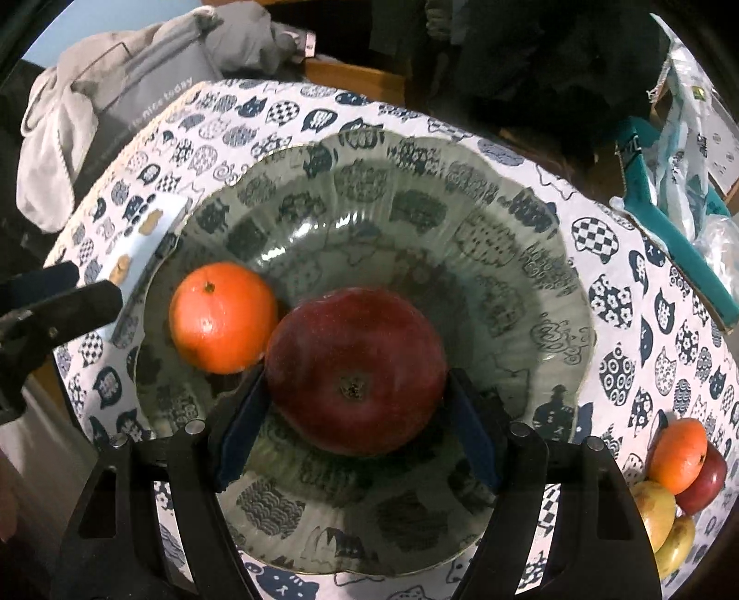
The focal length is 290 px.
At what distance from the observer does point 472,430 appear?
81mm

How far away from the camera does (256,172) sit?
0.588ft

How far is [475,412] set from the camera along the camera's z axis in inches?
3.22

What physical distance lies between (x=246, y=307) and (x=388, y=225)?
0.367 feet

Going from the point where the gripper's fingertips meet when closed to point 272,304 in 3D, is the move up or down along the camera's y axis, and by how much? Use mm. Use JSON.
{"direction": "up", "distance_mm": 33}

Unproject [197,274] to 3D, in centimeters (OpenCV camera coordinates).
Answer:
(-8.9, -1.4, 14.1)

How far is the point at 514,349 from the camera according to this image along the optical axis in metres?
0.143

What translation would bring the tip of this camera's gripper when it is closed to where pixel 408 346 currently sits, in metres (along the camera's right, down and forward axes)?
(0.017, -0.020, -0.031)

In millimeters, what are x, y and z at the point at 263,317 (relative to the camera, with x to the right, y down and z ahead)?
(-50, 10, 146)

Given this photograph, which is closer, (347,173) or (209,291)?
(209,291)

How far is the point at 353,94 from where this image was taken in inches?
9.09

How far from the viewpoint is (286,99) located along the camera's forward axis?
0.809ft

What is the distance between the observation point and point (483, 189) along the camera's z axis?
0.183m

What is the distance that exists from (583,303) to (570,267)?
2.7 centimetres

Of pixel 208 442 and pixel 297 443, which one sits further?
pixel 297 443

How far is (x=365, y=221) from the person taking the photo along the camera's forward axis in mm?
201

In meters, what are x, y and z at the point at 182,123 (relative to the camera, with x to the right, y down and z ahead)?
(-0.231, -0.233, 0.271)

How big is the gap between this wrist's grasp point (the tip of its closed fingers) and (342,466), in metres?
0.062

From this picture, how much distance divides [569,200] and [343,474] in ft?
0.809

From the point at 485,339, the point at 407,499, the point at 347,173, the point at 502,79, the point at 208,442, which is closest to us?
the point at 208,442

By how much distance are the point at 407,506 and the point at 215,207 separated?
222mm

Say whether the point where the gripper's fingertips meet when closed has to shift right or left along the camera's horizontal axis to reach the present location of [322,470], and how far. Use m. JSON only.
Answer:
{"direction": "left", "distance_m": 0.021}

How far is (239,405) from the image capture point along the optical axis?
85 mm

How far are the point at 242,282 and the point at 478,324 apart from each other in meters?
0.135

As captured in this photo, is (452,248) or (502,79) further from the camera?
(502,79)

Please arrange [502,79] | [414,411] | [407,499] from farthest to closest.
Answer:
[502,79]
[407,499]
[414,411]

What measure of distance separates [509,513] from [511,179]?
0.684 feet
